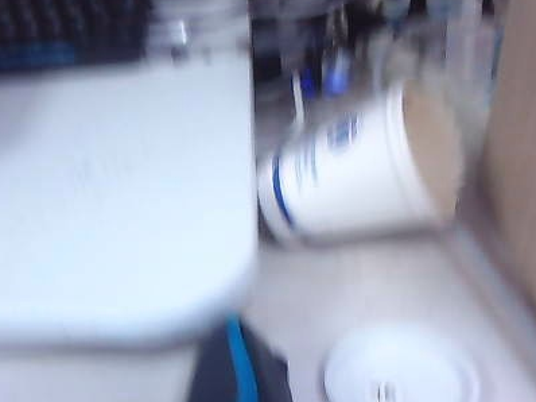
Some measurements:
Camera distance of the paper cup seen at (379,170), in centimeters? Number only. 30.9
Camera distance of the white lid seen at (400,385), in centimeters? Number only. 28.9
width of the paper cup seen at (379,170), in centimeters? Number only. 6.7
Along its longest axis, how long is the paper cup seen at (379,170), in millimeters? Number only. 110
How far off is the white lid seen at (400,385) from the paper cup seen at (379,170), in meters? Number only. 0.106
